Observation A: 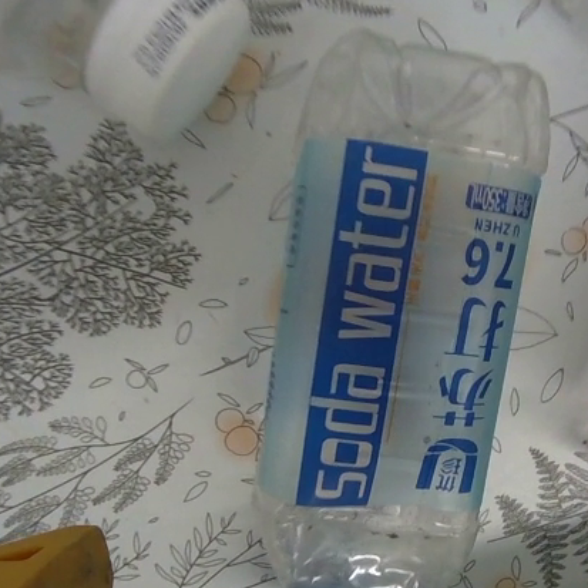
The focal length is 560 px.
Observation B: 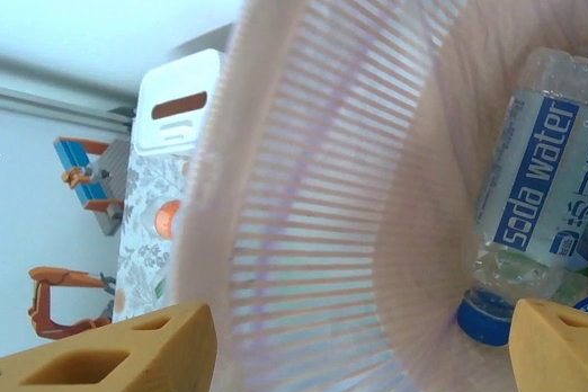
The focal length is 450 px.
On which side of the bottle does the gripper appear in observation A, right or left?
left

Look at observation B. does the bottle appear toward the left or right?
right

